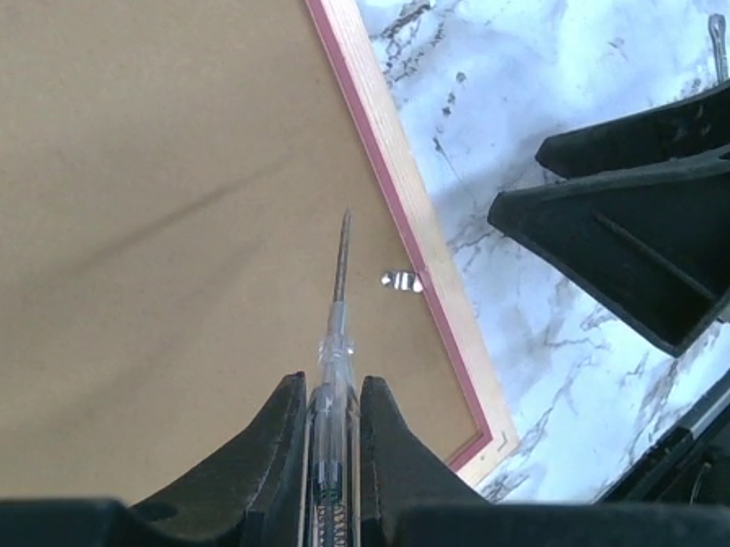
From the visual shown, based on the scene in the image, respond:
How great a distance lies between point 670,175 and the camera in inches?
7.83

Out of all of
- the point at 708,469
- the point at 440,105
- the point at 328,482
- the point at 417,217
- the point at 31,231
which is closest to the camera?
the point at 328,482

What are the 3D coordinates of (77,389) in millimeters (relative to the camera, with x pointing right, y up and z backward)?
(-97, -40, -214)

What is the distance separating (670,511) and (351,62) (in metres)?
0.244

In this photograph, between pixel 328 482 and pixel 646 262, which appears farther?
pixel 646 262

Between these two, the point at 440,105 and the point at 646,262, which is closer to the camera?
the point at 646,262

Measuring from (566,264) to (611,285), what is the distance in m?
0.017

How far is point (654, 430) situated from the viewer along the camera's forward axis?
42.7 cm

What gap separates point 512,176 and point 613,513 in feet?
1.034

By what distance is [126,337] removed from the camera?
0.222 m

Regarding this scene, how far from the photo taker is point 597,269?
226 mm

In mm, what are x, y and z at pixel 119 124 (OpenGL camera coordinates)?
(-82, 50, -217)

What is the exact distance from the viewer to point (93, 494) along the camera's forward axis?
0.716 feet

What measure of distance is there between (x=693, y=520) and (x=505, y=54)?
12.71 inches

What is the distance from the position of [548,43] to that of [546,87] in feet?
0.074

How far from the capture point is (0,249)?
0.199m

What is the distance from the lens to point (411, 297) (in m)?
0.291

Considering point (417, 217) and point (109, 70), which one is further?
point (417, 217)

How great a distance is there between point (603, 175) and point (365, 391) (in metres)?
0.131

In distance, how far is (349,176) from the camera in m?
0.269

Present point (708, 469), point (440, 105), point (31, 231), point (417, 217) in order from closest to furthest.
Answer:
point (31, 231)
point (417, 217)
point (440, 105)
point (708, 469)

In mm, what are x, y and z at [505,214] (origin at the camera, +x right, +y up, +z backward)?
(51, 21, -233)

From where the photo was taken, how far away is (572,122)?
0.358 meters
